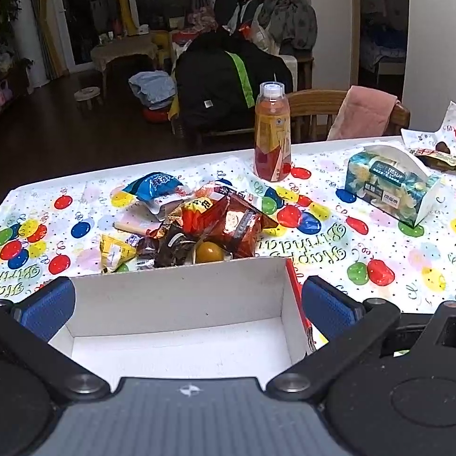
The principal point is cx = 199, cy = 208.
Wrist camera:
1. Relative to the camera, what is the 3D location of the tissue pack? Give three values in m along the axes x right, y down, z forward.
(0.329, -0.033, 0.526)
2. Give the 3D coordinates of the juice bottle relative to the camera origin, in m, with the axis convention x right, y down, z forward.
(0.148, -0.155, 0.598)
